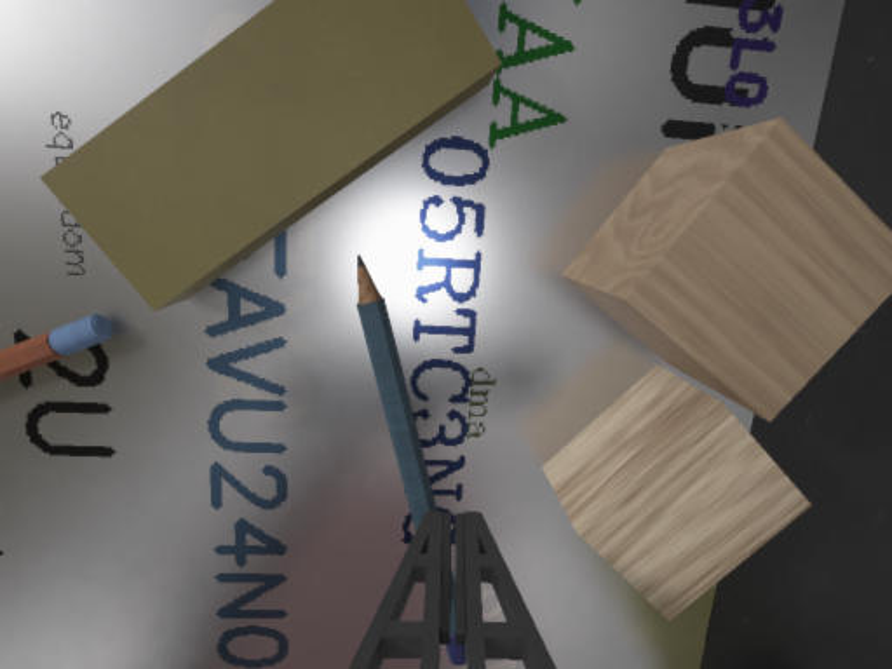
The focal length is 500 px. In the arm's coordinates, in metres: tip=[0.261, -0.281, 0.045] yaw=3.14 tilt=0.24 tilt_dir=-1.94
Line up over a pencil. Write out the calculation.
Pencil: pixel (399, 415)
Going straight down, the gripper lands at: (442, 445)
Offset right in the image ≈ -0.013 m
Offset up in the image ≈ 0.014 m
Image right, in the arm's axes = (cos(yaw), sin(yaw)) = (cos(3.14), sin(3.14)) = (-1.000, 0.002)
Image up, in the arm's axes = (-sin(yaw), cos(yaw)) = (-0.002, -1.000)
Move = offset right × image right + offset up × image up = -0.013 × (-1.000, 0.002) + 0.014 × (-0.002, -1.000) = (0.013, -0.014) m
Target = tip + move = (0.261, -0.281) + (0.013, -0.014) = (0.274, -0.295) m
Distance to move = √(0.013² + (-0.014)²) = 0.019 m
Lined up to begin with (within 0.02 m)? 0.019 < 0.02, so yes
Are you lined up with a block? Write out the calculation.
Block: pixel (671, 490)
Going straight down, the gripper lands at: (442, 445)
Offset right in the image ≈ 0.060 m
Offset up in the image ≈ 0.001 m
Image right, in the arm's axes = (cos(yaw), sin(yaw)) = (cos(3.14), sin(3.14)) = (-1.000, 0.002)
Image up, in the arm's axes = (-sin(yaw), cos(yaw)) = (-0.002, -1.000)
Move = offset right × image right + offset up × image up = 0.060 × (-1.000, 0.002) + 0.001 × (-0.002, -1.000) = (-0.060, -0.001) m
Target = tip + move = (0.261, -0.281) + (-0.060, -0.001) = (0.201, -0.282) m
Distance to move = √((-0.060)² + (-0.001)²) = 0.060 m
Lined up (within 0.02 m)? 0.060 ≥ 0.02, so no
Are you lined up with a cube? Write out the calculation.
Cube: pixel (741, 263)
Going straight down, the gripper lands at: (442, 445)
Offset right in the image ≈ 0.063 m
Offset up in the image ≈ 0.063 m
Image right, in the arm's axes = (cos(yaw), sin(yaw)) = (cos(3.14), sin(3.14)) = (-1.000, 0.002)
Image up, in the arm's axes = (-sin(yaw), cos(yaw)) = (-0.002, -1.000)
Move = offset right × image right + offset up × image up = 0.063 × (-1.000, 0.002) + 0.063 × (-0.002, -1.000) = (-0.063, -0.063) m
Target = tip + move = (0.261, -0.281) + (-0.063, -0.063) = (0.198, -0.344) m
Distance to move = √((-0.063)² + (-0.063)²) = 0.089 m
Lined up (within 0.02 m)? 0.089 ≥ 0.02, so no
